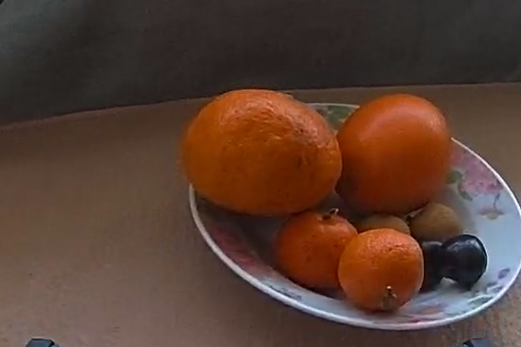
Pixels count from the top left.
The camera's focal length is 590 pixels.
- lens-to-floral white plate at pixel (486, 203) distance: 12.4 inches
- breadth of the large orange at pixel (258, 152): 2.8 inches
